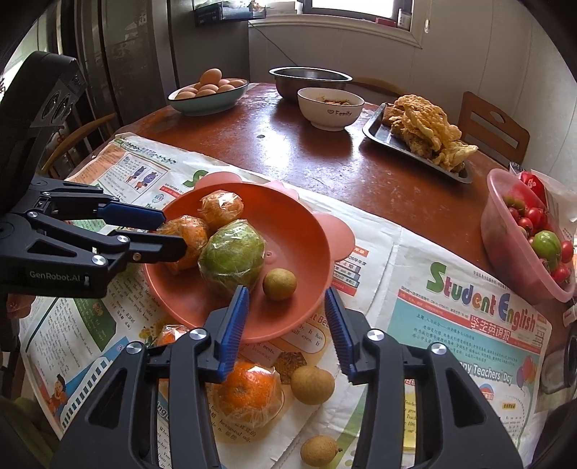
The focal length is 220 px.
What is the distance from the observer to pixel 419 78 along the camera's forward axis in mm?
731

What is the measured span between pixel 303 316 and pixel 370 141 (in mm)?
316

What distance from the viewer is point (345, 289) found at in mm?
167

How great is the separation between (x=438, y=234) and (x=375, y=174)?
11.4 cm

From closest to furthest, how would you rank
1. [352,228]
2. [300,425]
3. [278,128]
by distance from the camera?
[300,425] < [352,228] < [278,128]

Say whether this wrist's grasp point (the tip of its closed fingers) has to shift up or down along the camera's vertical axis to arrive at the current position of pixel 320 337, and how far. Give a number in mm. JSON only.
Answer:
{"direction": "down", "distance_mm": 34}

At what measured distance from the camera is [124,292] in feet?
0.516

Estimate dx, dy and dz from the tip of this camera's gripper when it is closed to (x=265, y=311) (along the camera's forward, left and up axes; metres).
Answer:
(0.023, 0.015, -0.016)

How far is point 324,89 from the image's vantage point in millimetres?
350

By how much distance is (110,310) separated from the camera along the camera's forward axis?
144mm

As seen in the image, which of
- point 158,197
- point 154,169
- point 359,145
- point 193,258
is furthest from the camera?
point 359,145

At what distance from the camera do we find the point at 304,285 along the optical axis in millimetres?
157

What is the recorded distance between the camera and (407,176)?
27.2 cm

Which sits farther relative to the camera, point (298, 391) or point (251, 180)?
point (251, 180)

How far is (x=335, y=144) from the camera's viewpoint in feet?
1.028

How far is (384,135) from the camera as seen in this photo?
35.1 cm

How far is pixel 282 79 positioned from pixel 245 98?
0.439 ft

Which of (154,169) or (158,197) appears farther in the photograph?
(154,169)

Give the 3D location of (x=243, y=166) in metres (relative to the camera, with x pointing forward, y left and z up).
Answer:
(0.268, 0.054, 0.091)

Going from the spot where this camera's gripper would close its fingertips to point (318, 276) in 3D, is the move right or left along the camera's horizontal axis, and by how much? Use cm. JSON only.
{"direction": "right", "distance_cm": 2.2}

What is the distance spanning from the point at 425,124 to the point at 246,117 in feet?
1.065

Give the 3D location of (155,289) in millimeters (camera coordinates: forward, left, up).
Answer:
(137, 93, -37)

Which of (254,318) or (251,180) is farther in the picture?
(251,180)

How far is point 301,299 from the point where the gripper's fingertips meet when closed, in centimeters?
2.2

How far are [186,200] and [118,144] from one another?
1.030ft

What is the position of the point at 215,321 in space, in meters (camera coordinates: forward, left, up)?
(0.089, 0.031, -0.037)

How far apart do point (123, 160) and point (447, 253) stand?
0.484 meters
